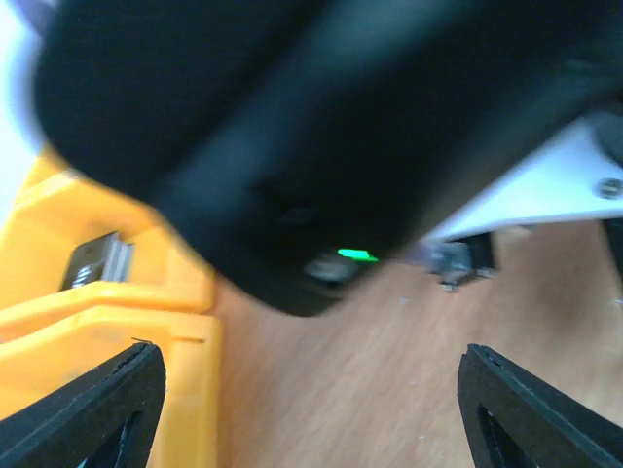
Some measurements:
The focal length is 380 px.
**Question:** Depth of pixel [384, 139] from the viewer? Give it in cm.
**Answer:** about 4.2 cm

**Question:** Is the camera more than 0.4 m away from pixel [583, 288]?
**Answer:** no

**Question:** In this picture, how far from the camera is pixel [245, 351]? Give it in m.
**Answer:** about 0.240 m

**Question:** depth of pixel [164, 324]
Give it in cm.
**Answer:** about 21.4 cm

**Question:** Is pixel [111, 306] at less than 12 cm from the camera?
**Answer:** no

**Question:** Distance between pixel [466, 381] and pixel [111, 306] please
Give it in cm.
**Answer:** about 19.2 cm

